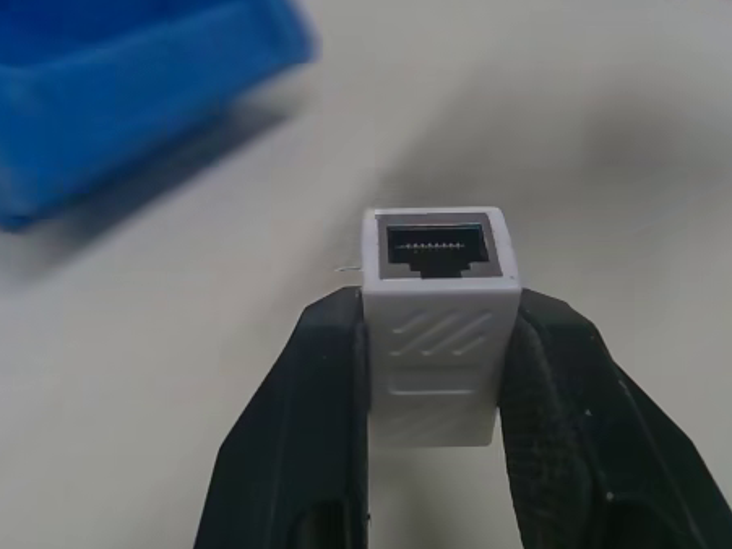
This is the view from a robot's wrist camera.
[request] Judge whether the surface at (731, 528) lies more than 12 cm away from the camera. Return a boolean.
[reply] false
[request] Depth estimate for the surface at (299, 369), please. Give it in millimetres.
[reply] 75 mm
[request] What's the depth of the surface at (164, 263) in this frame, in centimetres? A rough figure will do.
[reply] 16 cm
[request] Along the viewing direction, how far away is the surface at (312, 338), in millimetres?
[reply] 81 mm
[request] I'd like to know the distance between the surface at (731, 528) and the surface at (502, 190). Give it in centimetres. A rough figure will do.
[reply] 16 cm
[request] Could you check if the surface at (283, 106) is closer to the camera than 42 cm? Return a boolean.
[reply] true
